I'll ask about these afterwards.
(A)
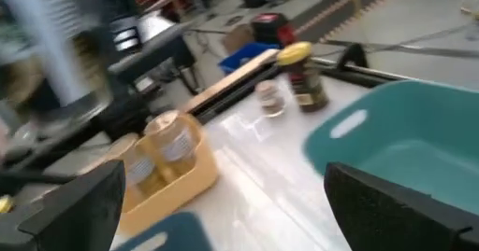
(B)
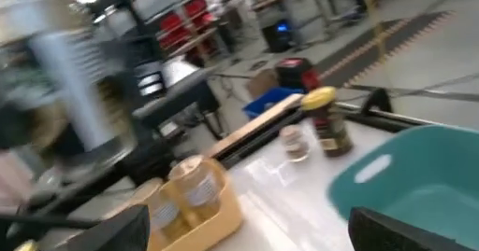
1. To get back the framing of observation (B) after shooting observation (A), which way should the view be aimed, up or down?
up
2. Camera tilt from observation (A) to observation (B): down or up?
up
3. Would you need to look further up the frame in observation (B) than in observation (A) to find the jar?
no
